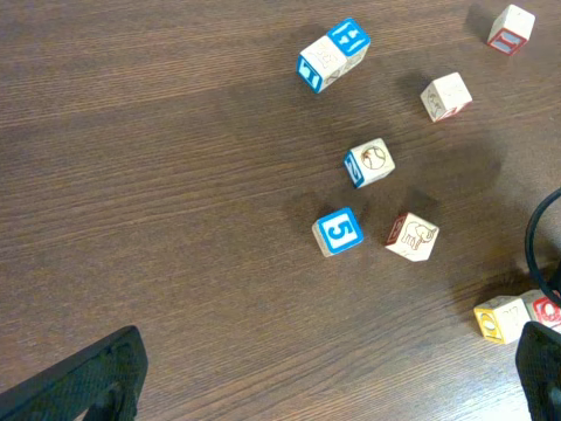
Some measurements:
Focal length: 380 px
In this picture, the elephant cube at (411, 237) is positioned, with respect to the light-wood block at (503, 317), to the left.
Considering only the image's vertical axis, the way the elephant cube at (411, 237) lies from the light-wood block at (503, 317) is up.
